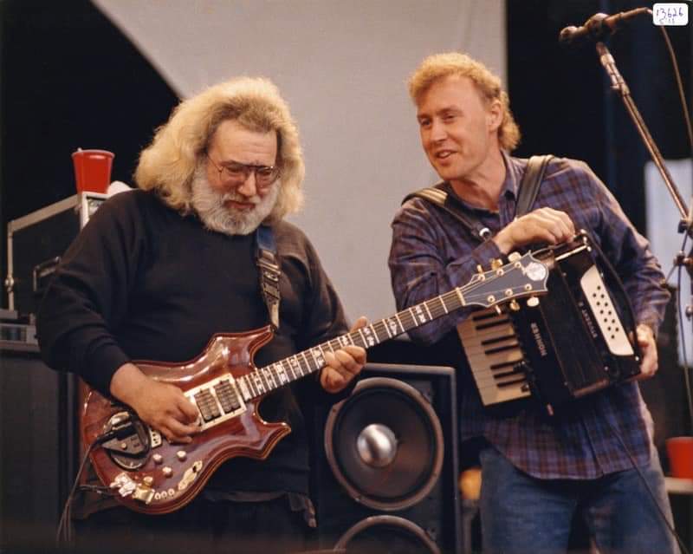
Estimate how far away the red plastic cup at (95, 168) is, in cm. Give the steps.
Edges: (92, 149), (92, 192)
Physical span parallel to the image plane: about 13.3 cm
Span in the image = 192 - 149 = 43 px
Focal length: about 2110 px
Depth = focal length * physical span / span in the image = 2110 * 13.3 / 43 = 652.6 cm
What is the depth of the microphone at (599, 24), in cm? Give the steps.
Edges: (565, 42), (645, 7)
Physical span parallel to the image plane: about 23.3 cm
Span in the image = sqrt((645 - 565)^2 + (42 - 7)^2) = 87 px
Depth = focal length * physical span / span in the image = 2110 * 23.3 / 87 = 565.1 cm
